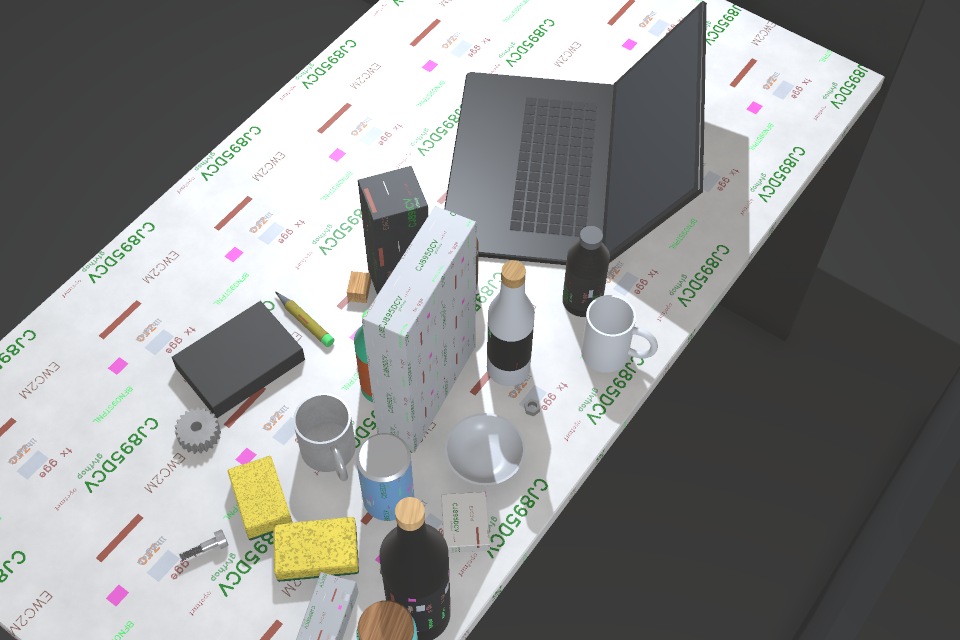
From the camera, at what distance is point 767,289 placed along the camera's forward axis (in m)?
2.586

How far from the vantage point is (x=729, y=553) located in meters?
2.411

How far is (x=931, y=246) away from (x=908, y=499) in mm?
1877

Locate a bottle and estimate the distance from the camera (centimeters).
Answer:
[510,328], 157.0 centimeters

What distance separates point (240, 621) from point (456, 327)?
17.67 inches

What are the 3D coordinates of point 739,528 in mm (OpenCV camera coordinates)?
(510, 410, 2440)

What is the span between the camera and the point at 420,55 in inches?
79.74

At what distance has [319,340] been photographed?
171.9 cm

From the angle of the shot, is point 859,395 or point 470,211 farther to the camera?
point 859,395

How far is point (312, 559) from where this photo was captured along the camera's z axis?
152.1cm

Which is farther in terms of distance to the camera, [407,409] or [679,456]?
[679,456]

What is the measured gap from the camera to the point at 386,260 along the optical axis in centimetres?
166.1

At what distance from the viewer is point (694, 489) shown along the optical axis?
2485 millimetres

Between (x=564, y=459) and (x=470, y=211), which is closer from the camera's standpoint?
(x=564, y=459)

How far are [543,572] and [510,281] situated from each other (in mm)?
1033

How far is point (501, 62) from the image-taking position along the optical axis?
2018mm

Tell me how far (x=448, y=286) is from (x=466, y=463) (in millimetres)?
270

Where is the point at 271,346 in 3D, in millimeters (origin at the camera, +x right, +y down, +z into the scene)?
(-283, 36, 1684)

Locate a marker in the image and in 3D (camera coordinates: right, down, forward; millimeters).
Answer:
(306, 320), at (-241, 1, 1726)
